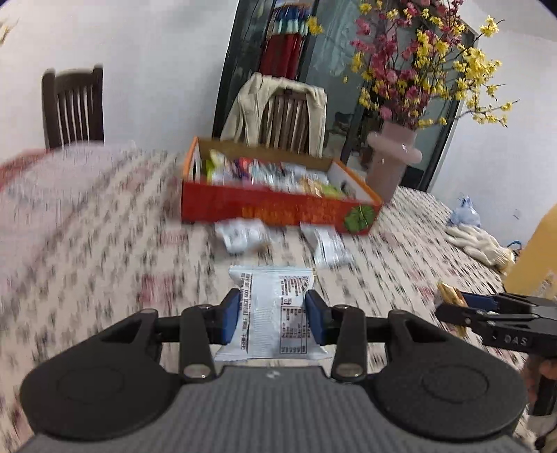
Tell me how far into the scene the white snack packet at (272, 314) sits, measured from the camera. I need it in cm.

It's roughly 13.2 cm from the lens.

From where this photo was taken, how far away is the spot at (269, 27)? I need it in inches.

Roughly 43.7 in.

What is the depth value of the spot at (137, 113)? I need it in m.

It's roughly 1.452 m from the lens.

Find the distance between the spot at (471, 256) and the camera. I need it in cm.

About 48.7 cm.

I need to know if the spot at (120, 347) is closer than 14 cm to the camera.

yes

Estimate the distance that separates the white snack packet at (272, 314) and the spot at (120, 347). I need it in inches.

3.3 in

